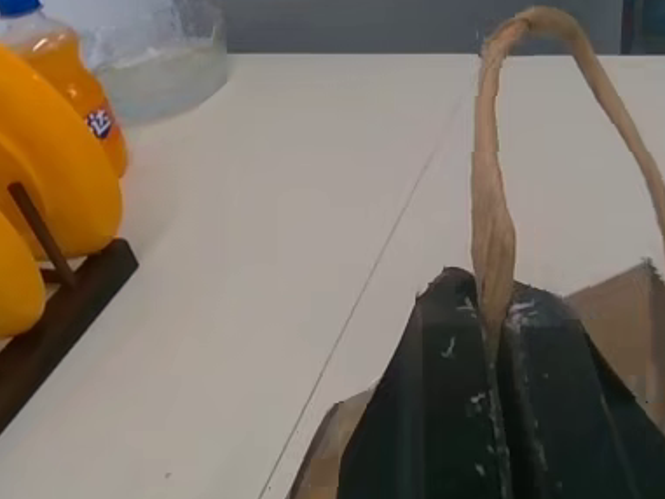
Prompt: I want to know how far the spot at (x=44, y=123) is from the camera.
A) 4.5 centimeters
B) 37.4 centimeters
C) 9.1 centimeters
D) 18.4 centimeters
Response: B)

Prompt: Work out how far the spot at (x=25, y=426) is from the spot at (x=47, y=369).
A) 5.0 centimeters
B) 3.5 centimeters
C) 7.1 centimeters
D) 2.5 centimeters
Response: B)

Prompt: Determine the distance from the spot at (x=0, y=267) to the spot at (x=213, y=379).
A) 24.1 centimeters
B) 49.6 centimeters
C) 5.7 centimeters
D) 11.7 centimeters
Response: D)

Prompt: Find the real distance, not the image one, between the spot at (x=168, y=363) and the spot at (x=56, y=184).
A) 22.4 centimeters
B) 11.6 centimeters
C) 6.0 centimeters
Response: B)

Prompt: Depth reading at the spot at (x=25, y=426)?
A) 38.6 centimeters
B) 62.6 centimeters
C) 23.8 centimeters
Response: A)

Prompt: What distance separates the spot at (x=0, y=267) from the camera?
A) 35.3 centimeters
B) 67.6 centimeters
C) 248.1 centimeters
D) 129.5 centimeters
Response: A)

